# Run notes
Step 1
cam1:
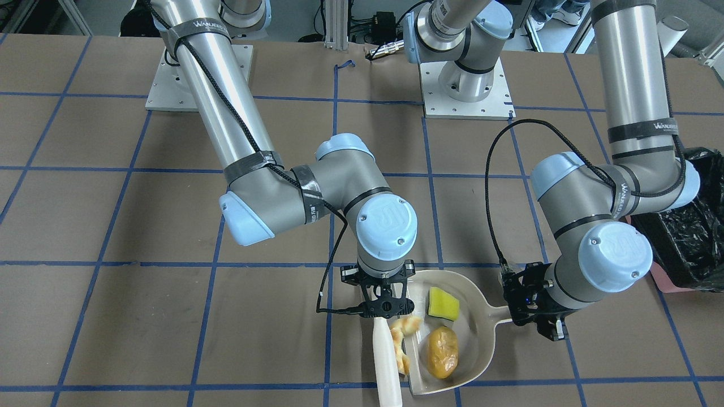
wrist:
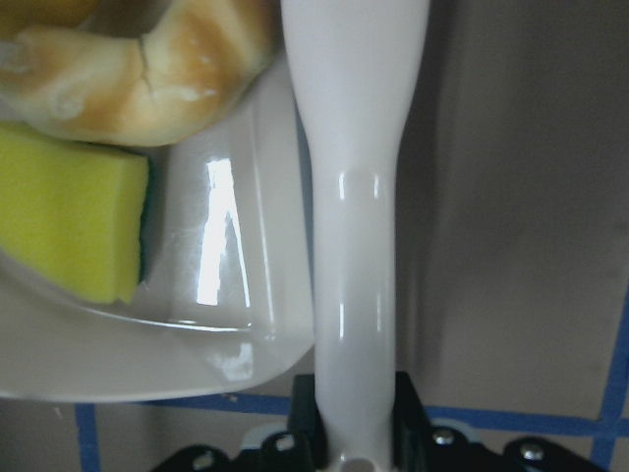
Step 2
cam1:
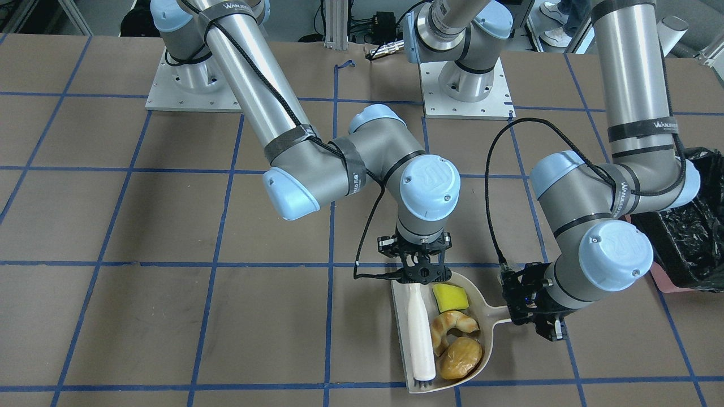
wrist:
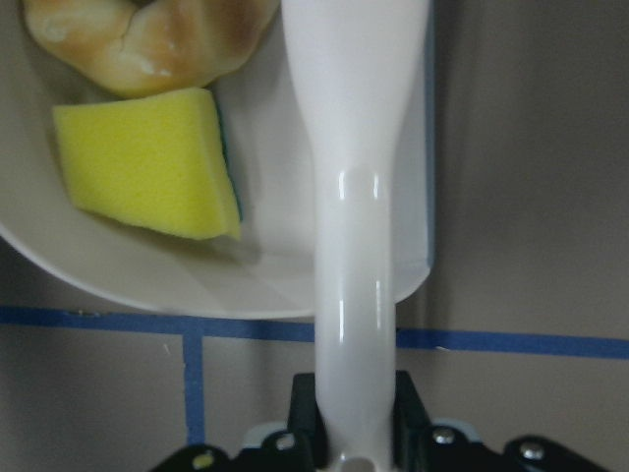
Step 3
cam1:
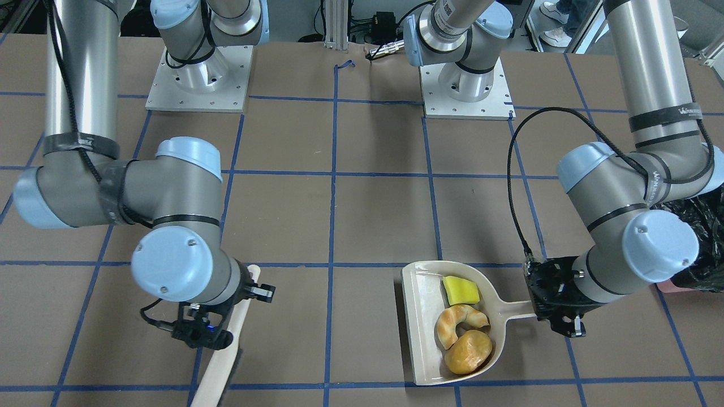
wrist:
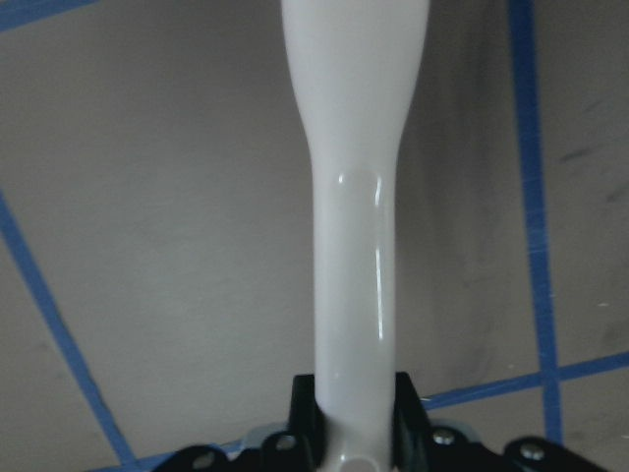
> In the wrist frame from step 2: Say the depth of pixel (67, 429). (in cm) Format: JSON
{"estimate_cm": 24.5}
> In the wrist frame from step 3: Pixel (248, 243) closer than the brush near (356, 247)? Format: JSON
{"estimate": false}
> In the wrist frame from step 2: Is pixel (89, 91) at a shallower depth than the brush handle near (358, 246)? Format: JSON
{"estimate": false}
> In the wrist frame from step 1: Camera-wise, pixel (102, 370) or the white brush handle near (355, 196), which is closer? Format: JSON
{"estimate": "white brush handle near (355, 196)"}
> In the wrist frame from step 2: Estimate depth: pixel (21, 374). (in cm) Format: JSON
{"estimate_cm": 23.9}
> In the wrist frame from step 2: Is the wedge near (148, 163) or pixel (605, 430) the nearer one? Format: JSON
{"estimate": "wedge near (148, 163)"}
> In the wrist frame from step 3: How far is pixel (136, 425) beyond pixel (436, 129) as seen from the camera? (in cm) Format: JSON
{"estimate_cm": 5.8}
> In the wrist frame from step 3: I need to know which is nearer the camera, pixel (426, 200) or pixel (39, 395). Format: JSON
{"estimate": "pixel (426, 200)"}
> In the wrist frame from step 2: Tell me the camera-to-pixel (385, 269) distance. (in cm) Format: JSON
{"estimate_cm": 13.3}
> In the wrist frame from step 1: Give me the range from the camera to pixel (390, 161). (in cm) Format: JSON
{"estimate_cm": 12.8}
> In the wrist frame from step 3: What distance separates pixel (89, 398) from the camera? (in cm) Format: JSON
{"estimate_cm": 25.4}
